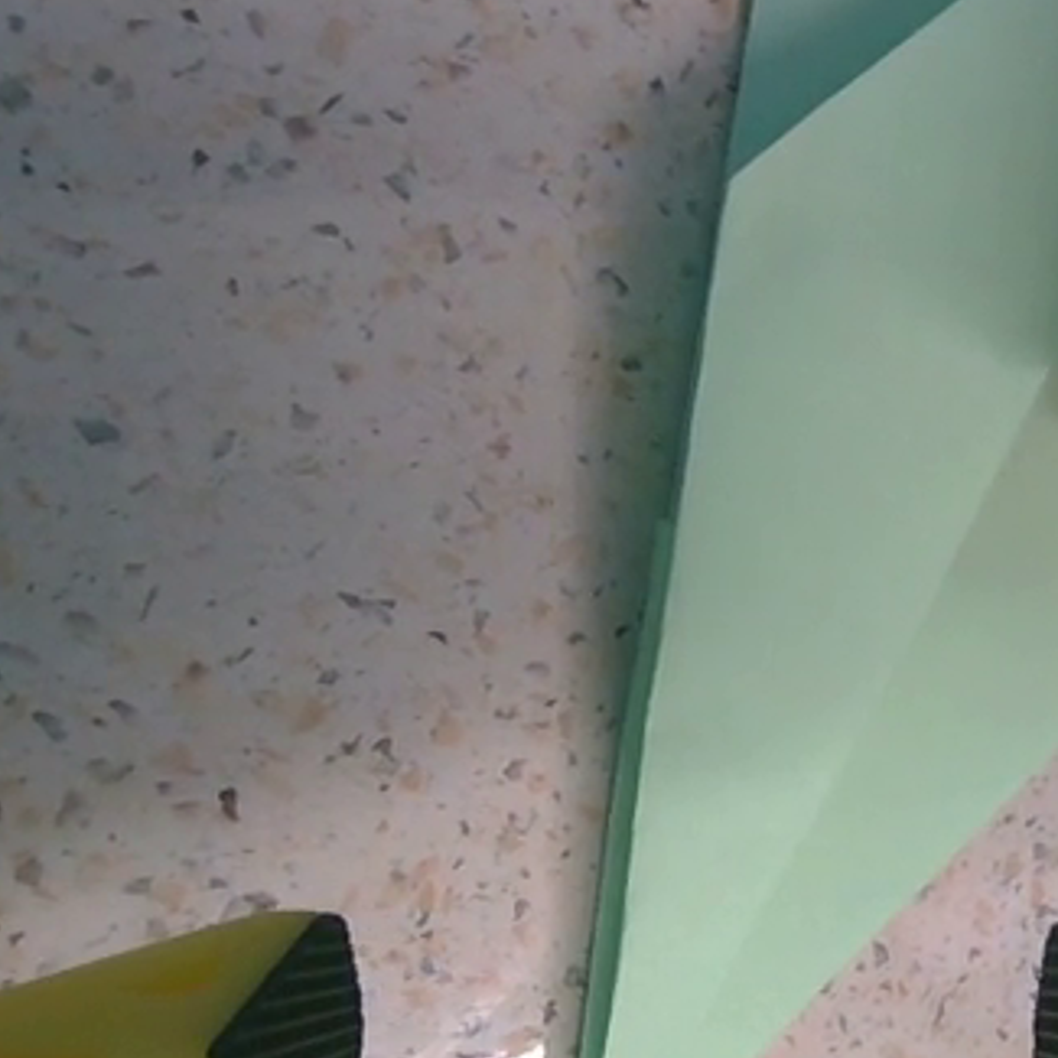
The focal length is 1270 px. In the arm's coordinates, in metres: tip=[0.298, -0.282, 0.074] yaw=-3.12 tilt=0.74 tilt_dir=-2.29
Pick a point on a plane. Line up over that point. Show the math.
Plane: at (909, 548)
Spot straight below the gripper: (414, 829)
Gap right in the image ≈ 0.073 m
Gap up in the image ≈ 0.033 m
Image right, in the arm's axes = (cos(yaw), sin(yaw)) = (cos(-3.12), sin(-3.12)) = (-1.000, -0.022)
Image up, in the arm's axes = (-sin(yaw), cos(yaw)) = (0.022, -1.000)
Move = gap right × image right + gap up × image up = 0.073 × (-1.000, -0.022) + 0.033 × (0.022, -1.000) = (-0.072, -0.035) m
Target = tip + move = (0.298, -0.282) + (-0.072, -0.035) = (0.226, -0.317) m
Length of the move = √((-0.072)² + (-0.035)²) = 0.080 m
Already lined up (within 0.02 m)? 0.080 ≥ 0.02, so no
